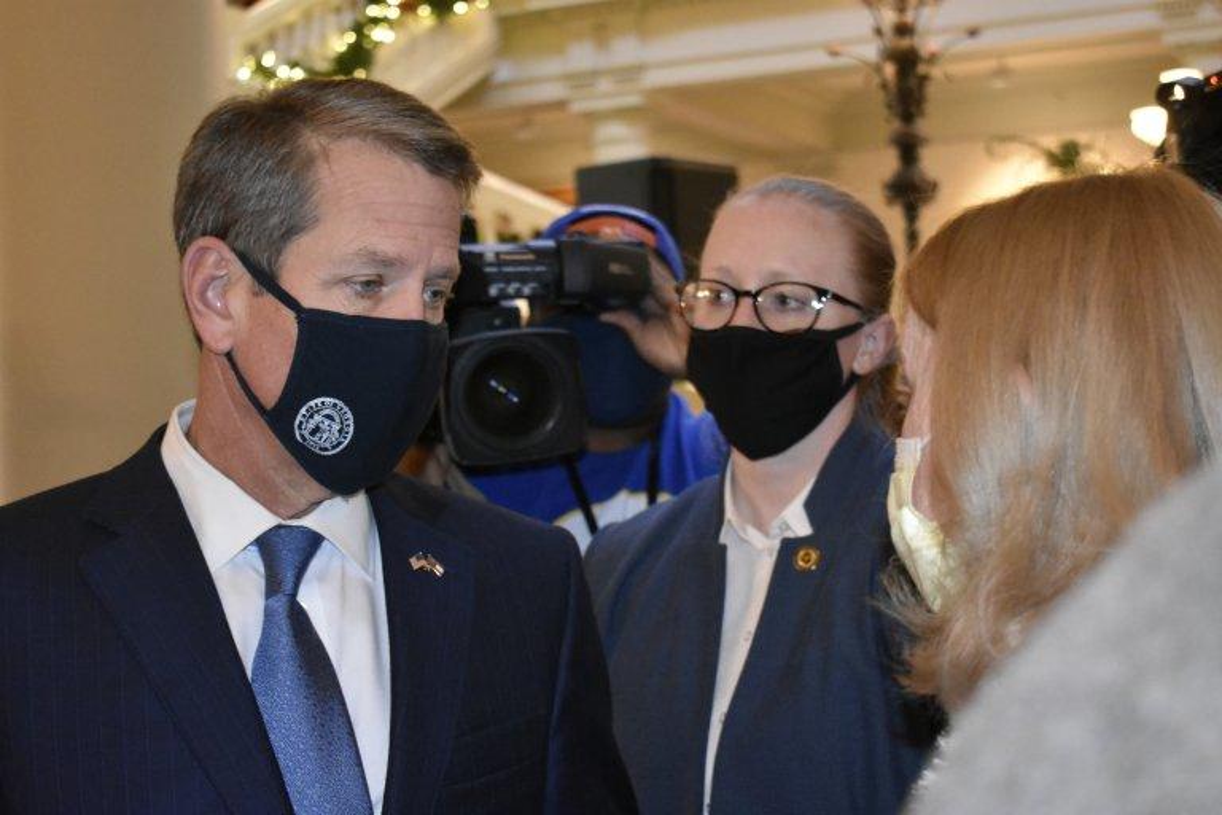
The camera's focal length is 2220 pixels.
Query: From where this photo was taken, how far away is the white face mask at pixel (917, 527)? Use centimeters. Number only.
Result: 132
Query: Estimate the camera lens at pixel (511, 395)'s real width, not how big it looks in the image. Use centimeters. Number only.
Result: 8
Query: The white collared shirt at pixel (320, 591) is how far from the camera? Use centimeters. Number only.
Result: 135
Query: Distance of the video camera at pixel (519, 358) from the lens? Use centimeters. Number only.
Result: 175
